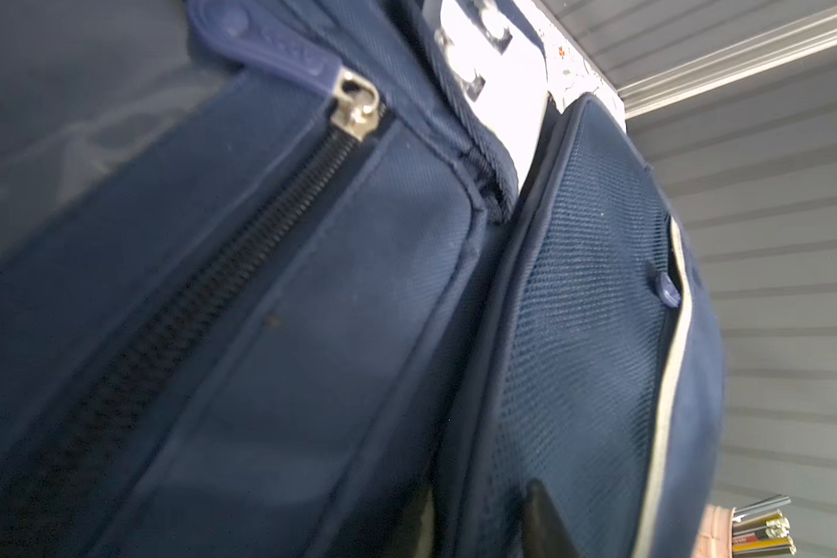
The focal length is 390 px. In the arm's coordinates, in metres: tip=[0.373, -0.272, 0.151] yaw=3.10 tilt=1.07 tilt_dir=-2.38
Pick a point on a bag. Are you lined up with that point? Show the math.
Bag: at (584, 303)
Where the gripper would land if lowered vertically: (474, 505)
Gap right in the image ≈ 0.049 m
Gap up in the image ≈ 0.050 m
Image right, in the arm's axes = (cos(yaw), sin(yaw)) = (cos(3.10), sin(3.10)) = (-0.999, 0.042)
Image up, in the arm's axes = (-sin(yaw), cos(yaw)) = (-0.042, -0.999)
Move = gap right · image right + gap up · image up = 0.049 · (-0.999, 0.042) + 0.050 · (-0.042, -0.999) = (-0.051, -0.048) m
Target = tip + move = (0.373, -0.272) + (-0.051, -0.048) = (0.322, -0.320) m
Distance to move = √((-0.051)² + (-0.048)²) = 0.070 m
Lined up (within 0.02 m)? 0.070 ≥ 0.02, so no
